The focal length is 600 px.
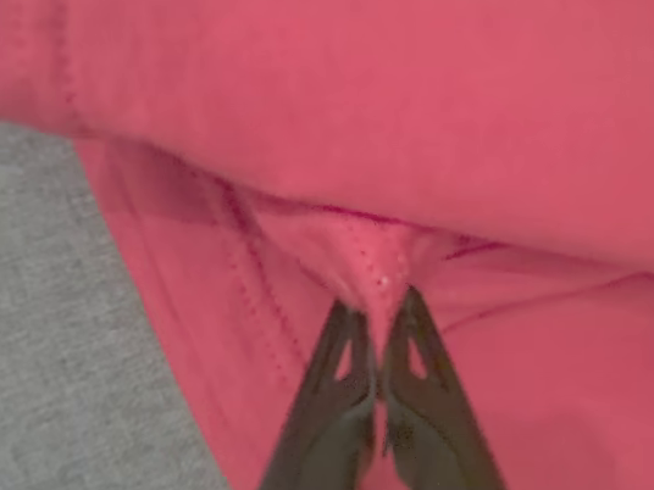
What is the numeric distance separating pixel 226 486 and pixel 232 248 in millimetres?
45

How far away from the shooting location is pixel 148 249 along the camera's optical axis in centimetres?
11.2

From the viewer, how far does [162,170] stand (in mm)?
111

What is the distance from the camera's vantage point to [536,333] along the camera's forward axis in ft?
0.39

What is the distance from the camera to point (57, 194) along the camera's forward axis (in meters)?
0.11

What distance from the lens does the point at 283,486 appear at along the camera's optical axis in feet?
0.22

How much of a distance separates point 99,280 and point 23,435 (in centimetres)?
3.1

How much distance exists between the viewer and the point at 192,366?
11.2cm

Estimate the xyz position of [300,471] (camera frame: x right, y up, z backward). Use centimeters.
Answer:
(-0.3, -2.6, -6.8)

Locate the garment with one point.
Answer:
[574, 89]

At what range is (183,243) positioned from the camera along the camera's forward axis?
0.367ft

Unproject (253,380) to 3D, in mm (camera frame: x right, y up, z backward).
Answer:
(-14, -25, -112)

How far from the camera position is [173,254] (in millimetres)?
112

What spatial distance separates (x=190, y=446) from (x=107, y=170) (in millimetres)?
53
